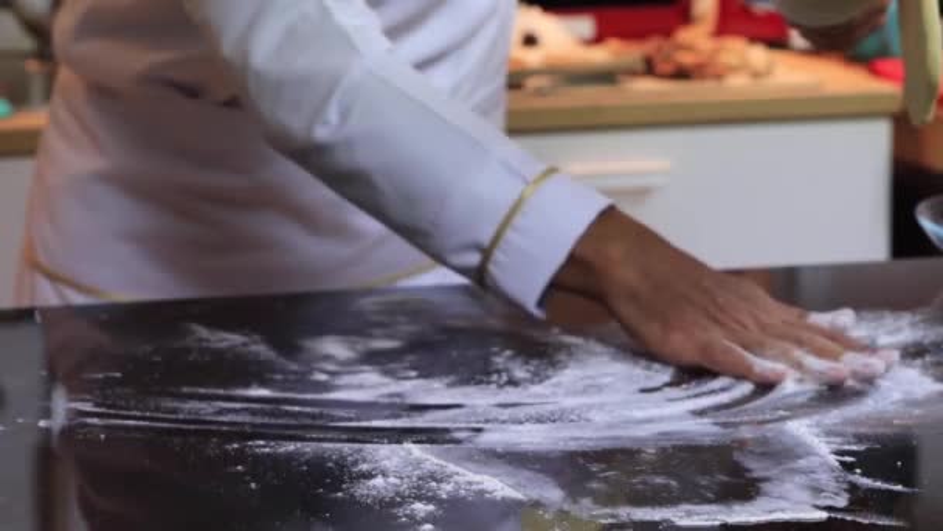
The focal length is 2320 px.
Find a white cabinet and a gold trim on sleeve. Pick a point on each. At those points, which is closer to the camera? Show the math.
White cabinet: pixel (745, 187), depth: about 330.7 cm
Gold trim on sleeve: pixel (511, 221), depth: about 191.0 cm
Comparison: 191.0 < 330.7
Closer: gold trim on sleeve
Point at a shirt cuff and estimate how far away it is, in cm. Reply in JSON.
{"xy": [543, 239], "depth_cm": 191.0}
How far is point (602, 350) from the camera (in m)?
2.001
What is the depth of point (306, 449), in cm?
174.9
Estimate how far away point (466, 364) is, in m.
1.960
